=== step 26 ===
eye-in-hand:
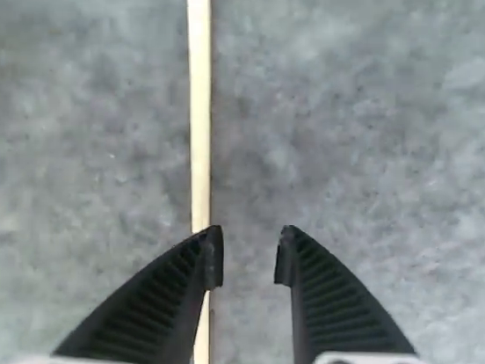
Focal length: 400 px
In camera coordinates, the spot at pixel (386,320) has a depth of 9 cm.
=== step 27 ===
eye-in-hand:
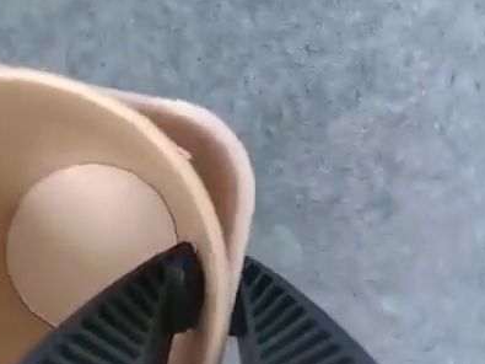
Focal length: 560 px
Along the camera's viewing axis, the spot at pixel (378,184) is 28 cm out.
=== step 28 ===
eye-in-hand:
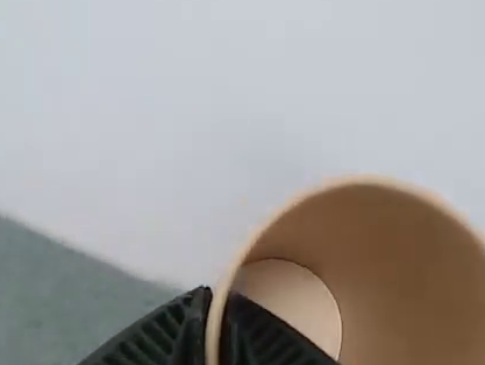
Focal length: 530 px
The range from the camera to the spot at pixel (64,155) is 51 cm.
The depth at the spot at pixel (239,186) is 50 cm.
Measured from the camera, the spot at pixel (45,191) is 52 cm away.
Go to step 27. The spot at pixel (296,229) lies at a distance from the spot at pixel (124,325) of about 17 cm.
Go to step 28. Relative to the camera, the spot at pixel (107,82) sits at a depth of 47 cm.
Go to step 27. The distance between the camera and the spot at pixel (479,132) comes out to 29 cm.
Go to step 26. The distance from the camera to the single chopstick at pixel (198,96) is 12 cm.
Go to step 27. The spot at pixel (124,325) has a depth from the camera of 10 cm.
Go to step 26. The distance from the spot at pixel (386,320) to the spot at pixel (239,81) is 7 cm.
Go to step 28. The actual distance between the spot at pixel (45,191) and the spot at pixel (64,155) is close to 5 cm.
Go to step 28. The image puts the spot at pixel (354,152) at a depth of 48 cm.
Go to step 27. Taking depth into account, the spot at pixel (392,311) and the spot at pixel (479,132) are 10 cm apart.
